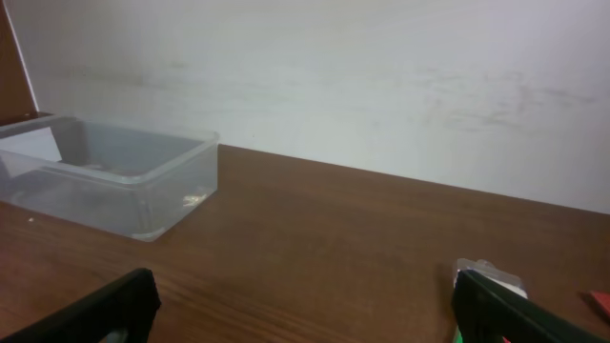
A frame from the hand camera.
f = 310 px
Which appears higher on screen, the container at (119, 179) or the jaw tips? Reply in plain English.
The container at (119, 179) is higher in the image.
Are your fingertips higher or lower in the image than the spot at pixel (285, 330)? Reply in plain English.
In the image, the fingertips appear higher than the spot at pixel (285, 330).
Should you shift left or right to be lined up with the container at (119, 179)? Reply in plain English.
Going by the photo, left.
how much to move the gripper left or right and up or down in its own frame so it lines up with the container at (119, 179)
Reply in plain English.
The gripper should go 21.5 cm left and 8.7 cm down.
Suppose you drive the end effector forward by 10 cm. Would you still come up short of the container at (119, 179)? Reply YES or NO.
YES
